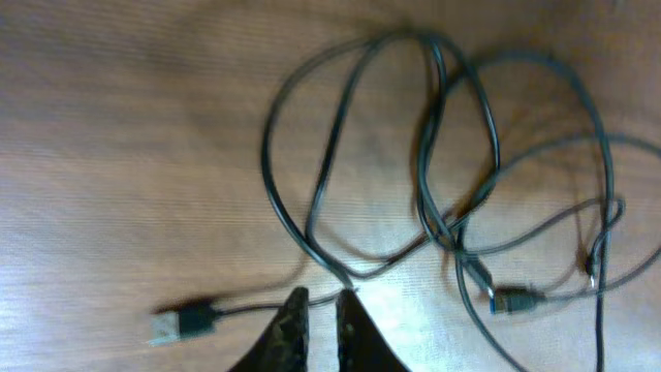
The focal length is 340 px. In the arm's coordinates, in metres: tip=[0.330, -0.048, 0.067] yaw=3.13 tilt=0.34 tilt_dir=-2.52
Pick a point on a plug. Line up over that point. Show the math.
Plug: at (180, 324)
Spot straight below the gripper: (287, 216)
Offset right in the picture ≈ -0.053 m
Offset up in the picture ≈ -0.051 m
Picture right, in the arm's axes = (cos(yaw), sin(yaw)) = (cos(3.13), sin(3.13)) = (-1.000, 0.012)
Picture up, in the arm's axes = (-sin(yaw), cos(yaw)) = (-0.012, -1.000)
Move = offset right × picture right + offset up × picture up = -0.053 × (-1.000, 0.012) + (-0.051) × (-0.012, -1.000) = (0.054, 0.050) m
Target = tip + move = (0.330, -0.048) + (0.054, 0.050) = (0.384, 0.002) m
Length of the move = √(0.054² + 0.050²) = 0.074 m
Lined up before the move (within 0.02 m)? 0.074 ≥ 0.02, so no
